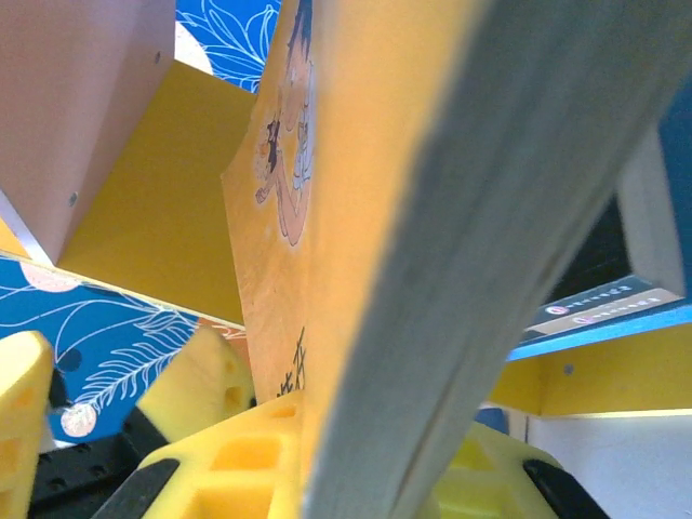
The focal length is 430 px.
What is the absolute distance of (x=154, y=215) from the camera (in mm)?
302

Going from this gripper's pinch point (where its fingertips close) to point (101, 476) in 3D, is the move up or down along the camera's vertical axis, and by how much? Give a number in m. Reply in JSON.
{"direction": "down", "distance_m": 0.061}

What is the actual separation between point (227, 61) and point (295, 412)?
30.73 inches

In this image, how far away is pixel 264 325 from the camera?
0.501ft

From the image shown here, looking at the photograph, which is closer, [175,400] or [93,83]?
[175,400]

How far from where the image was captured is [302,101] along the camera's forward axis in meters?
0.139

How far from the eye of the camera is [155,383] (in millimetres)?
185

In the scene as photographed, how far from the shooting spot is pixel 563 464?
0.334 meters

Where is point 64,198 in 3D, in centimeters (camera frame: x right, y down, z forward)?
(-16.1, -3.5, 24.3)

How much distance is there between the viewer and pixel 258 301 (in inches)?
6.41

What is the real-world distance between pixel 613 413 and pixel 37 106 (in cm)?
39.3

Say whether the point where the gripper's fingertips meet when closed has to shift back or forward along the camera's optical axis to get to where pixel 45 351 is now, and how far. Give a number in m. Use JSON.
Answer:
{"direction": "forward", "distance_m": 0.025}

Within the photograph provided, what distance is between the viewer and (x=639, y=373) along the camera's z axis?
11.47 inches

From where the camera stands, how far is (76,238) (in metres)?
0.279

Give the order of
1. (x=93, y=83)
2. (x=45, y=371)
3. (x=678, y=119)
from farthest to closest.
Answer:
(x=93, y=83)
(x=678, y=119)
(x=45, y=371)

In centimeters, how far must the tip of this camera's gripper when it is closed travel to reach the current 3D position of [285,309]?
4.8

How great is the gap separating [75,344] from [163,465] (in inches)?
29.06

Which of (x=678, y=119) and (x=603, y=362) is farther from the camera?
(x=603, y=362)

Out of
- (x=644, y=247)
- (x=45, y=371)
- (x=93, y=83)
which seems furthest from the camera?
(x=93, y=83)

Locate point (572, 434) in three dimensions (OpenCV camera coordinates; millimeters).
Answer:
(182, 139, 335)

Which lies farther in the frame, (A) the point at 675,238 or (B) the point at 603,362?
(B) the point at 603,362

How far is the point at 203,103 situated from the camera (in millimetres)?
348

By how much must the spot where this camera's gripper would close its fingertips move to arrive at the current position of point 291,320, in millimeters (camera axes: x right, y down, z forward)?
(-17, -16, 32)

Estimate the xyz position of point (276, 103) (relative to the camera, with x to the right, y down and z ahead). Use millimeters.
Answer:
(-29, -66, 180)

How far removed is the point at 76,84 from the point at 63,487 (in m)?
0.187

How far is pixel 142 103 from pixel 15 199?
147 millimetres
